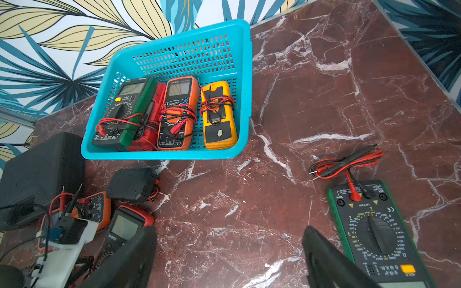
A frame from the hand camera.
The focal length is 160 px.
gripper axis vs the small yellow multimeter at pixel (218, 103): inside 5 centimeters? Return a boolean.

true

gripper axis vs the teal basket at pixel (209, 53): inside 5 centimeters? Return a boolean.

false

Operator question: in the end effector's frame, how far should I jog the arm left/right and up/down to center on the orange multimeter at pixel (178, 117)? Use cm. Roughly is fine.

Aligning the claw with the orange multimeter at pixel (178, 117) in the gripper's frame takes 11 centimeters left and 3 centimeters down.

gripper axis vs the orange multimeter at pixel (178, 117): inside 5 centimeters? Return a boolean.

false

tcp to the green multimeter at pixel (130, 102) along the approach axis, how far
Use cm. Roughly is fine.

Roughly 28 centimeters ahead of the tips.

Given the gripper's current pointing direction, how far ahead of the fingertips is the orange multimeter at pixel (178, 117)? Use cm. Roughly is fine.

Estimated 28 centimeters.

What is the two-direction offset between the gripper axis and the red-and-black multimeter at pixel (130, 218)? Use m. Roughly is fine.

The gripper should go 0.20 meters left and 0.20 meters down.

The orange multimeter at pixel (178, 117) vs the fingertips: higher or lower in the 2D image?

The orange multimeter at pixel (178, 117) is higher in the 2D image.

